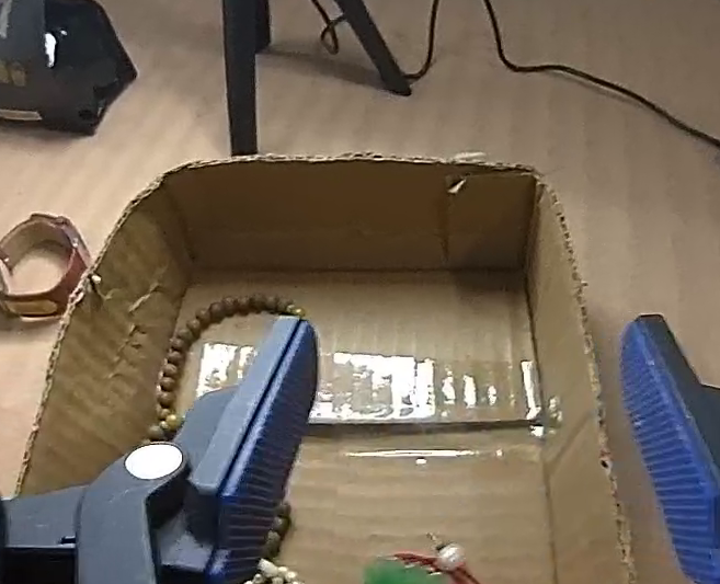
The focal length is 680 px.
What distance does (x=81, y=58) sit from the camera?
377mm

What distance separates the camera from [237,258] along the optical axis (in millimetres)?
301

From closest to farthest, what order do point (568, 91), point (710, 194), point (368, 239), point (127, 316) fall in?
point (127, 316)
point (368, 239)
point (710, 194)
point (568, 91)

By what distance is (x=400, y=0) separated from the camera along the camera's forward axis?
45.9 centimetres

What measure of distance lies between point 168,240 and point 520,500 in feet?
0.58

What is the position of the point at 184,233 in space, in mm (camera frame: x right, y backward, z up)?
(-78, -291, 23)

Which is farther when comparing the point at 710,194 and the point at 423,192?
the point at 710,194

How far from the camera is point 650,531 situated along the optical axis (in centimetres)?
22.2

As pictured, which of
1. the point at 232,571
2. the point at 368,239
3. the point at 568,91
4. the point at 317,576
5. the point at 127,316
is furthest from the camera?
the point at 568,91

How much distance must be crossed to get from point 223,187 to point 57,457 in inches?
5.04

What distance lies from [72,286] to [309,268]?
11.9cm

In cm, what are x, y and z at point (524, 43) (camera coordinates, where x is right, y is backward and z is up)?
(10.6, -41.0, 16.2)

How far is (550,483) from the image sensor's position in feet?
0.75

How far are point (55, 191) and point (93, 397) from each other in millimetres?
185

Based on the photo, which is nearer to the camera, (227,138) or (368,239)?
(368,239)

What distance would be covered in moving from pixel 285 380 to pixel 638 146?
0.30 m

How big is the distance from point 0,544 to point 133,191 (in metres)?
0.31

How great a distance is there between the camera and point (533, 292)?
26.6 centimetres

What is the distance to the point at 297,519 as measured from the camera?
0.24 meters

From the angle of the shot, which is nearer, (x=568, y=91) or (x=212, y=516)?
(x=212, y=516)

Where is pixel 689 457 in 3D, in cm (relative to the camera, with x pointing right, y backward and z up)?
(4.1, -7.9, -2.3)

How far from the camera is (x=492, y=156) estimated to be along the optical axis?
0.35m

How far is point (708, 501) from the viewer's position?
0.231 ft
